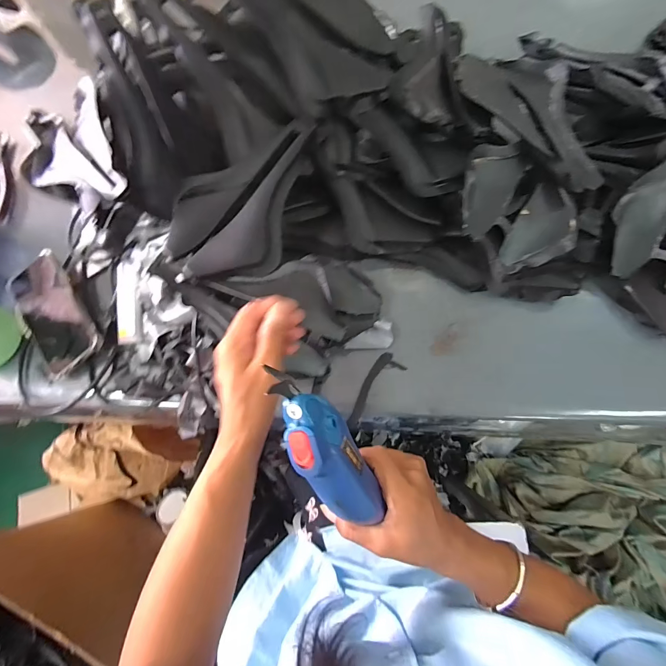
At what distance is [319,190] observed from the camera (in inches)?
17.53

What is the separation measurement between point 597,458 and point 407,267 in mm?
977

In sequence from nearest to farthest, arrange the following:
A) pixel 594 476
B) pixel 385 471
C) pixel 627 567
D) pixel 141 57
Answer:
1. pixel 385 471
2. pixel 141 57
3. pixel 627 567
4. pixel 594 476

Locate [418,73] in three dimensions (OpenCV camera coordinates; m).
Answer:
(0.109, -0.330, 0.429)

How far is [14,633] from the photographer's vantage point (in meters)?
0.60

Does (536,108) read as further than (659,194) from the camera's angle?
Yes

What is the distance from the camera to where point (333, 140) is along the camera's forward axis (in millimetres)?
422

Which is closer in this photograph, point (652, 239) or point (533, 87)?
point (652, 239)

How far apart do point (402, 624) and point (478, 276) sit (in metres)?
0.41

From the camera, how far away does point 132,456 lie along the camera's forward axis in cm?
102.7

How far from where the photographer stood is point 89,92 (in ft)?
1.48

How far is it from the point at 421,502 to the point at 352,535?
0.06m

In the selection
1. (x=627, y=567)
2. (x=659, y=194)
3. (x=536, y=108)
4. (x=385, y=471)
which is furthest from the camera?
(x=627, y=567)

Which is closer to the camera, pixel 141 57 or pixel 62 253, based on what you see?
pixel 141 57

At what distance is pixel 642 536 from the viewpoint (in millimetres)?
984

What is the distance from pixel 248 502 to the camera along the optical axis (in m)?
0.31

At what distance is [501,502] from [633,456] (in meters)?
0.42

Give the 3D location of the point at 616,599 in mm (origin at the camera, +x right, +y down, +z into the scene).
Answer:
(705, 661, 838)

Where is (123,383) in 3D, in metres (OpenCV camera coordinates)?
(-0.267, 0.064, 0.431)

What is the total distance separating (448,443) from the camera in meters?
1.02

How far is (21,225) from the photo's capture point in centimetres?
52.9

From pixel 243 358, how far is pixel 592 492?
1.08 meters

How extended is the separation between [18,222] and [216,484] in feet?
1.83
